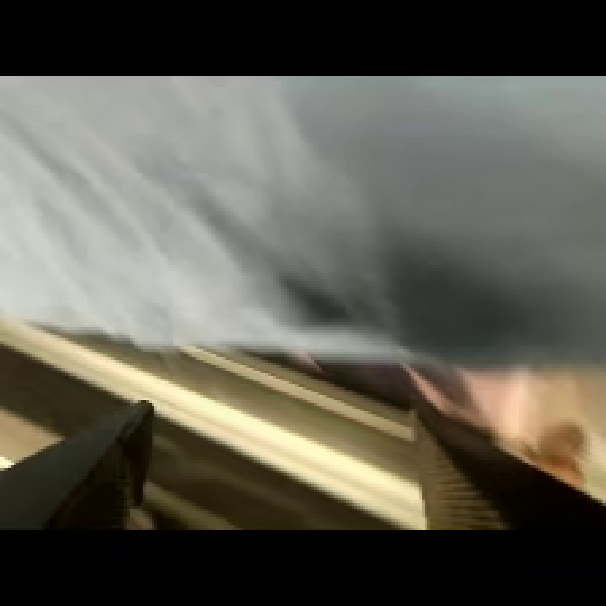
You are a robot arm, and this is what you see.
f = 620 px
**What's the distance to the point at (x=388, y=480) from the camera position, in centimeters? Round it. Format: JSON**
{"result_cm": 25}

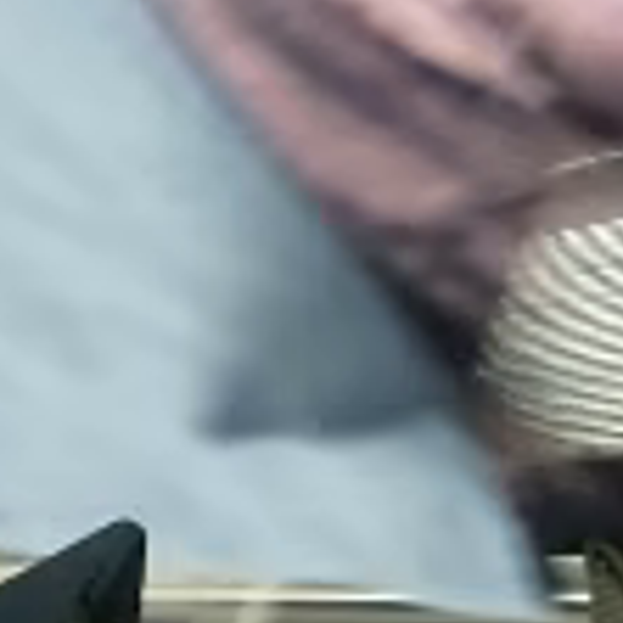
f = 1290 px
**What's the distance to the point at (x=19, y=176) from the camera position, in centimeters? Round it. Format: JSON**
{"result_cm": 17}

